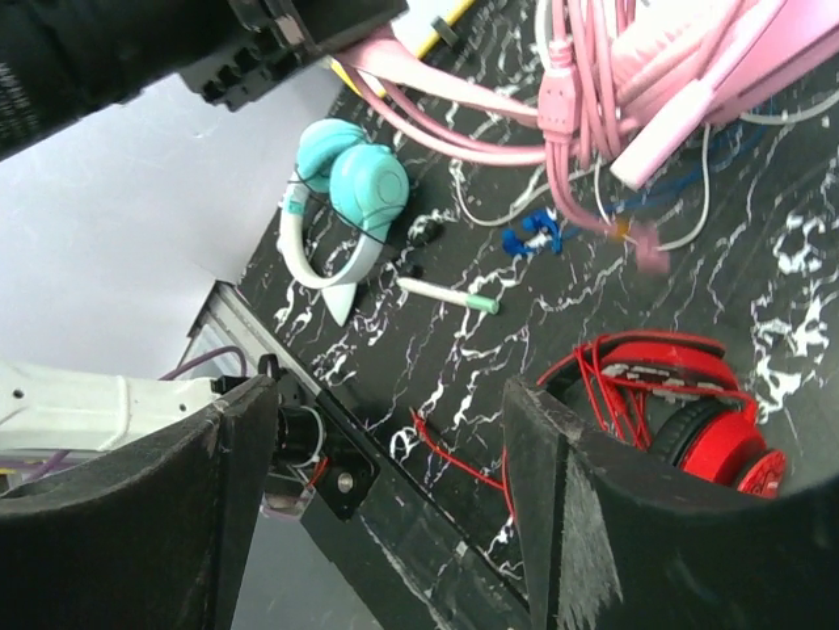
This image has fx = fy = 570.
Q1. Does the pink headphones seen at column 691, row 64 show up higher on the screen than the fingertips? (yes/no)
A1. yes

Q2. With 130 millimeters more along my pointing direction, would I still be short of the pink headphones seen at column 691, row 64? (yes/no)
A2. no

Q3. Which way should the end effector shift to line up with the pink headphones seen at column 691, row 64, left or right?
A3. right

